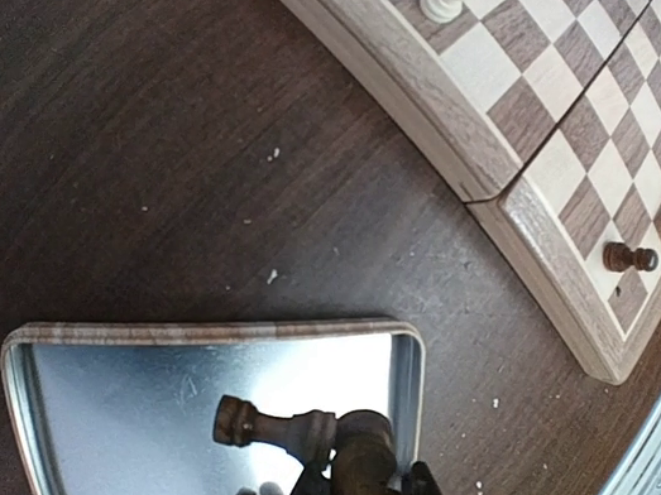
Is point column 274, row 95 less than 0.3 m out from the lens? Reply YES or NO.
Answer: YES
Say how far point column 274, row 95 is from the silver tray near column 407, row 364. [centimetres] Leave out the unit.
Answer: 12.7
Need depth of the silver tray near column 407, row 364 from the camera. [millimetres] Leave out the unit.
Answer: 182
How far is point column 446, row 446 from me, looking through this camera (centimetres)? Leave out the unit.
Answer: 19.1
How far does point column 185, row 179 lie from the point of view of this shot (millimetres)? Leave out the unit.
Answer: 154
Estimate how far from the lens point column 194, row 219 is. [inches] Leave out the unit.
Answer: 6.1
